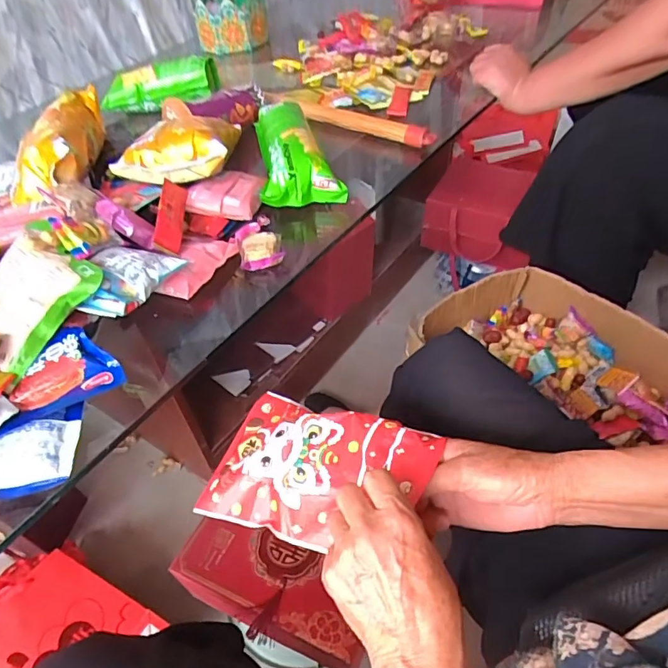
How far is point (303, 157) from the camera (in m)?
0.637
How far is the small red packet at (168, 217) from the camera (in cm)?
57.1
